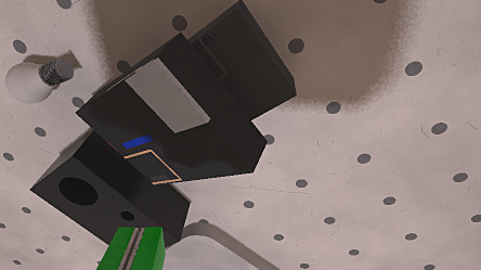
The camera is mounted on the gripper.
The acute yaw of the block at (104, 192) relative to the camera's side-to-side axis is 53 deg.
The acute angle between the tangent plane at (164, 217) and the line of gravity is 0 deg.
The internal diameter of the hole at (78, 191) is 24 mm.
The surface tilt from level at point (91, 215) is 0 deg.
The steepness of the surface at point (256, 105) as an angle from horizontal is 0 deg.
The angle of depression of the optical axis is 55 deg.
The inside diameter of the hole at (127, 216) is 9 mm.
